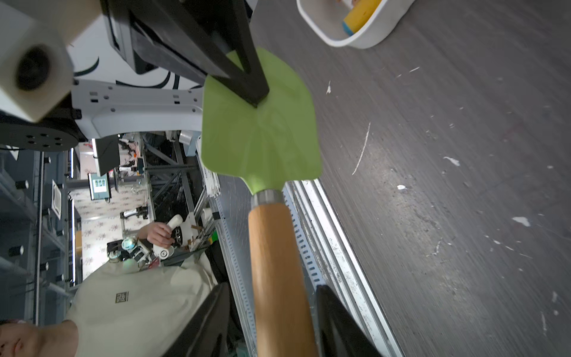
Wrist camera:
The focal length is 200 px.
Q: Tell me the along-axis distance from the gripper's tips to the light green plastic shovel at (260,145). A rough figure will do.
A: 5 cm
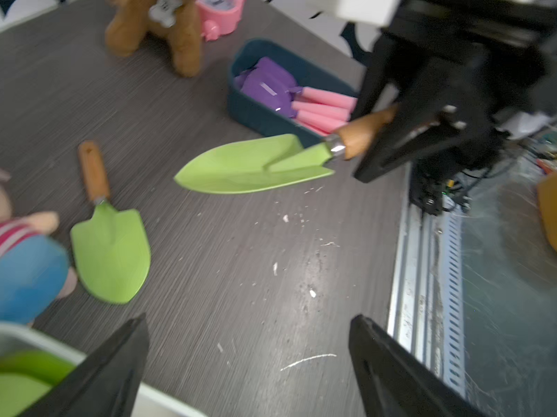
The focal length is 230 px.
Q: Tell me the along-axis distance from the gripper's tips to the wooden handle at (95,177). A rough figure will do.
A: 20 cm
